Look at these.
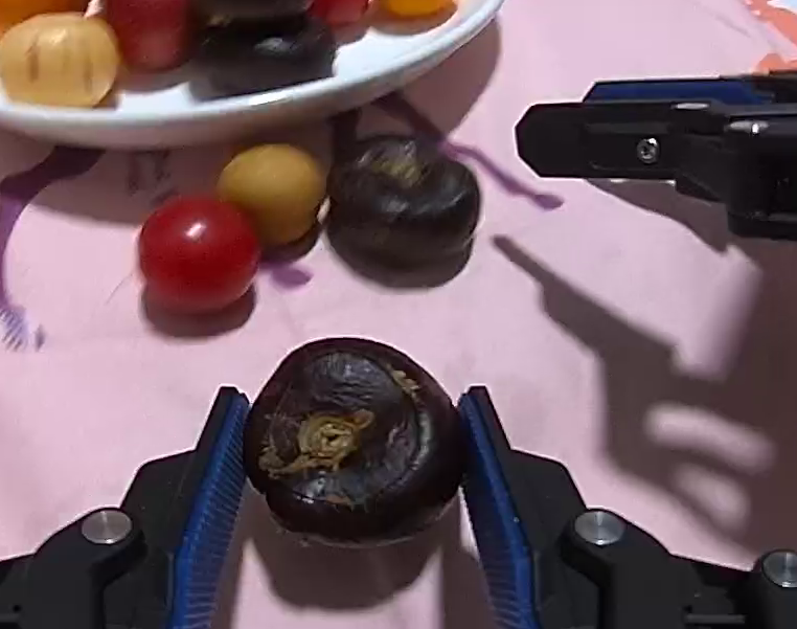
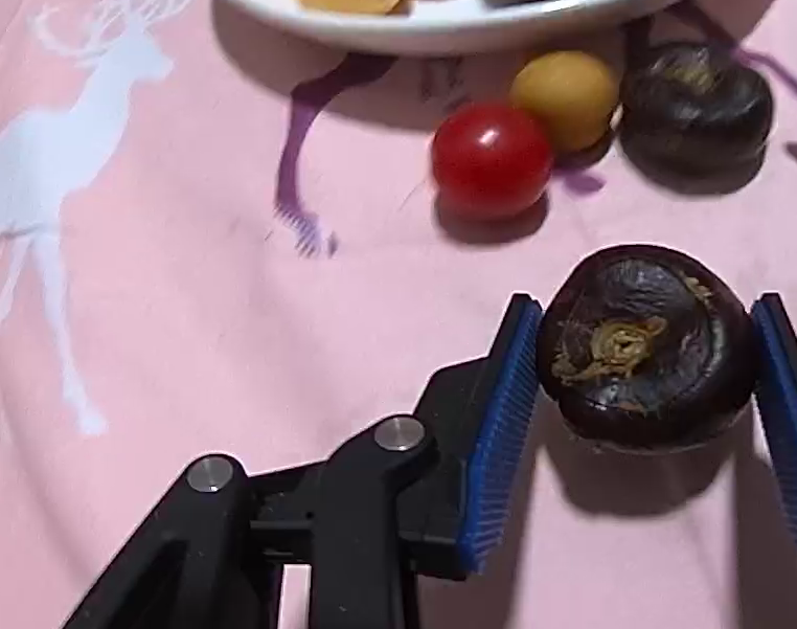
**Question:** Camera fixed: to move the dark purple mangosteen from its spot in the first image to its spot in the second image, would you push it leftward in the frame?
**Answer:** no

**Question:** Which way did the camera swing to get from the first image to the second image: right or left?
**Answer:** left

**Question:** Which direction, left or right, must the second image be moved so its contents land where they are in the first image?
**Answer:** left

